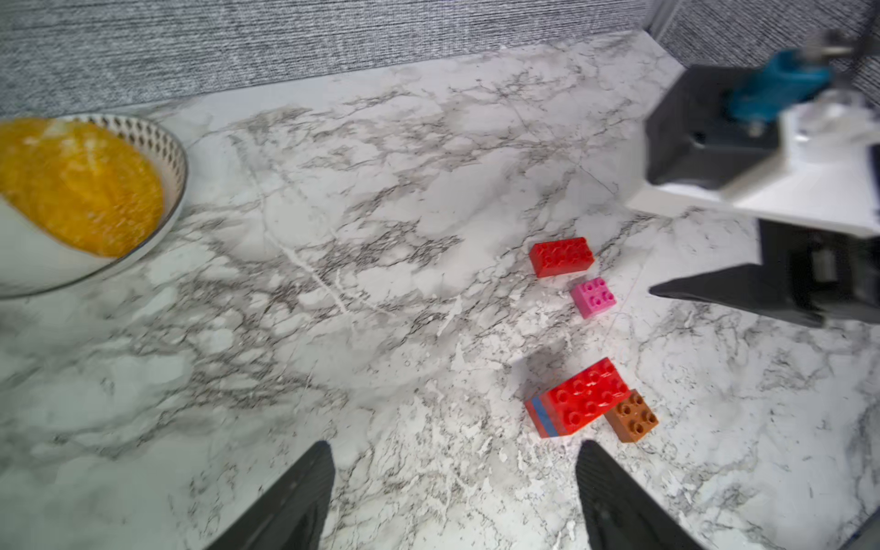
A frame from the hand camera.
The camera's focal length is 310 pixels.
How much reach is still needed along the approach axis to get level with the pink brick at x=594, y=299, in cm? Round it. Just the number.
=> 20
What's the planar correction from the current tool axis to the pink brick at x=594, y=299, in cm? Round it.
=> 14 right, 6 down
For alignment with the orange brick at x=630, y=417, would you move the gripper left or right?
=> right
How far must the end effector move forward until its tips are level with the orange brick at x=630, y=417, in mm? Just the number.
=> 124
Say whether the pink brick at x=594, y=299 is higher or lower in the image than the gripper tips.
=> higher
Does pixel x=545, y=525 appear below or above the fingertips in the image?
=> below
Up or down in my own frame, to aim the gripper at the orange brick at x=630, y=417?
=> down
